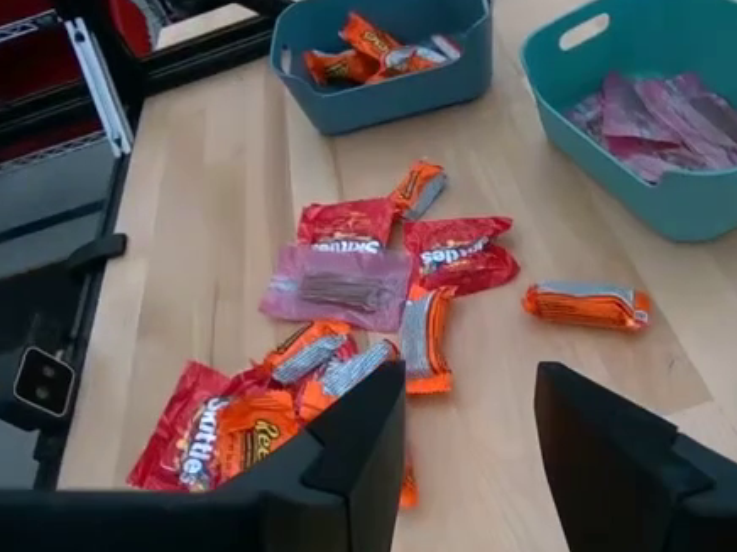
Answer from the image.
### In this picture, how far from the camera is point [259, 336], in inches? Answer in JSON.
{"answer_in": 16.3}

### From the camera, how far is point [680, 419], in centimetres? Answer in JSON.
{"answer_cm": 28.3}

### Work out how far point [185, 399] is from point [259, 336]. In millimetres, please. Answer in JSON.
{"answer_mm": 73}

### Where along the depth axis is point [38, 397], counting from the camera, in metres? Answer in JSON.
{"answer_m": 0.399}

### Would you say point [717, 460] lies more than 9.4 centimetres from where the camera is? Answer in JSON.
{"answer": false}

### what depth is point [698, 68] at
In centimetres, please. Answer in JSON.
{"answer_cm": 40.7}

